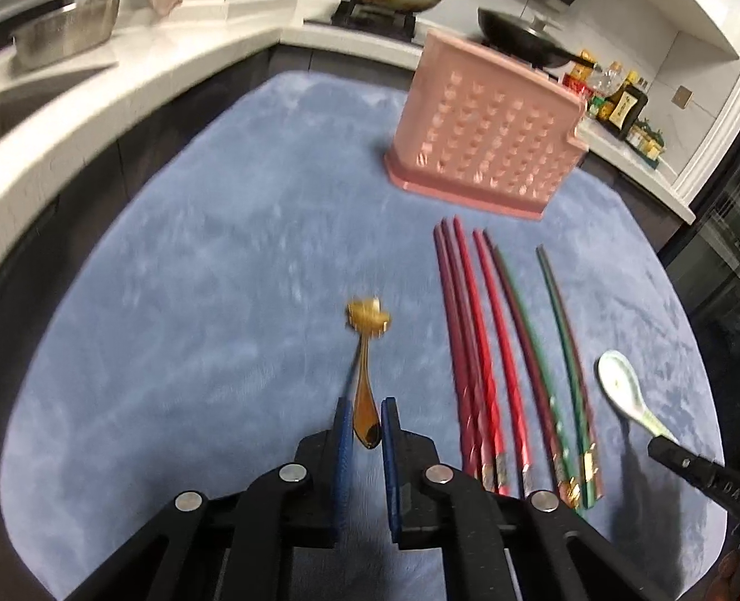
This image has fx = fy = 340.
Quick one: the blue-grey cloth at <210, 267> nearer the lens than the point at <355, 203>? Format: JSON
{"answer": true}

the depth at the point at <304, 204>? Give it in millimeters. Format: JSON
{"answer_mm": 262}

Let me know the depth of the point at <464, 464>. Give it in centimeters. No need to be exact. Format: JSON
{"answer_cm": 17}

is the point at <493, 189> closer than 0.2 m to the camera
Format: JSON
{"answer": false}

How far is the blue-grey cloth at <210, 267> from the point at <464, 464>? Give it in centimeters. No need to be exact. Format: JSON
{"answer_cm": 20}

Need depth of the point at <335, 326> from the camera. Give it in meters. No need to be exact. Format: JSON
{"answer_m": 0.20}

